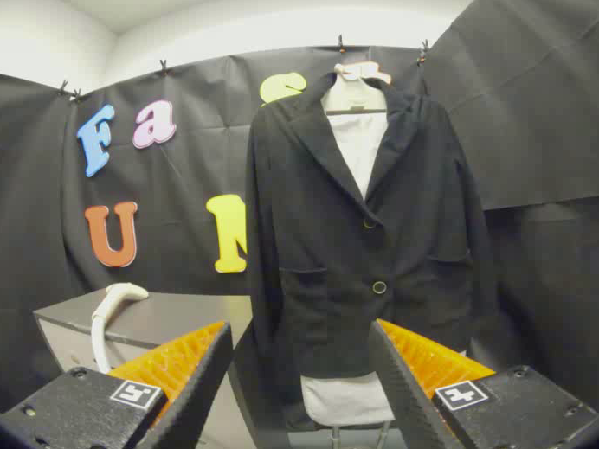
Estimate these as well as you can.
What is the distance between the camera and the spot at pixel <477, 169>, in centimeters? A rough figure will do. 75
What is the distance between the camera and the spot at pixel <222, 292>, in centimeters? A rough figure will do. 99
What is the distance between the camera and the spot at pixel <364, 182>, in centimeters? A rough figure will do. 47
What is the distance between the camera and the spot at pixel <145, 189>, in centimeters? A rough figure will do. 97
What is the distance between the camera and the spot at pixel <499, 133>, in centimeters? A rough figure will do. 60
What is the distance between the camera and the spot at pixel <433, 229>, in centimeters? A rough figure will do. 45
